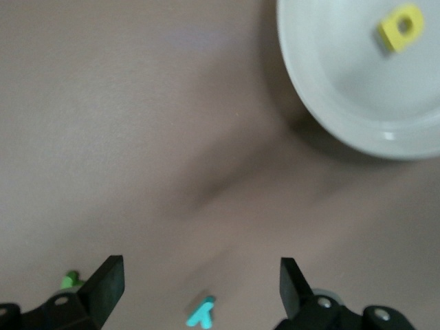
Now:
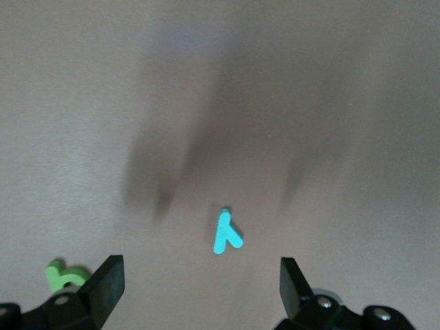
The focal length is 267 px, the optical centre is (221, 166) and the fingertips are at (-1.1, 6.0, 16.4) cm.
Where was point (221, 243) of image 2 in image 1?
[195, 320]
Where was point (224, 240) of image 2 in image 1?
[198, 320]
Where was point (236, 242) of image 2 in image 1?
[206, 324]
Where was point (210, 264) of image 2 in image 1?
[180, 327]
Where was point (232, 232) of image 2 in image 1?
[207, 317]
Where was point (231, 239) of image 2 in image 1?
[204, 321]
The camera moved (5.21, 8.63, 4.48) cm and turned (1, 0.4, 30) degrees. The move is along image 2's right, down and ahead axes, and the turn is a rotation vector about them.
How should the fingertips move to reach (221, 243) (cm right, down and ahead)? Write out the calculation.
Same point in image 1: (195, 320)
Lens distortion: small
With the camera's turn undone = (195, 320) rotated by (-1, -0.4, -30) degrees = (275, 319)
Disparity in y = 319 - 243 = 76 px
Pixels from centre = 319 - 166 = 153 px
Depth = (focal length * move down - pixels from centre * move ahead) / disparity = (267 * 8.63 - 153 * 4.48) / 76 = (2304.21 - 685.44) / 76 = 1618.77 / 76 = 21.3 cm
Right of the camera = (x - centre x) * depth / focal length = (221 - 221) * 21.3 / 267 = 0.0 cm
Down from the camera = (y - centre y) * depth / focal length = (243 - 166) * 21.3 / 267 = 6.1 cm
From the fingertips = (right, down, depth) - fingertips = (0.0, 6.1, 21.3) - (-1.1, 6.0, 16.4) = (1.1, 0.1, 4.9) cm
Between the fingers? no
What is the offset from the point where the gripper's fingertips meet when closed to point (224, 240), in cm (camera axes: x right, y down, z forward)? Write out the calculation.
Same point in image 1: (198, 320)
Lens distortion: small
With the camera's turn undone = (198, 320) rotated by (-1, -0.4, -30) degrees = (278, 317)
Disparity in y = 317 - 240 = 77 px
Pixels from centre = 317 - 166 = 151 px
Depth = (focal length * move down - pixels from centre * move ahead) / disparity = (267 * 8.63 - 151 * 4.48) / 77 = (2304.21 - 676.48) / 77 = 1627.73 / 77 = 21.1 cm
Right of the camera = (x - centre x) * depth / focal length = (224 - 221) * 21.1 / 267 = 0.2 cm
Down from the camera = (y - centre y) * depth / focal length = (240 - 166) * 21.1 / 267 = 5.8 cm
From the fingertips = (right, down, depth) - fingertips = (0.2, 5.8, 21.1) - (-1.1, 6.0, 16.4) = (1.3, -0.2, 4.7) cm
Between the fingers? no
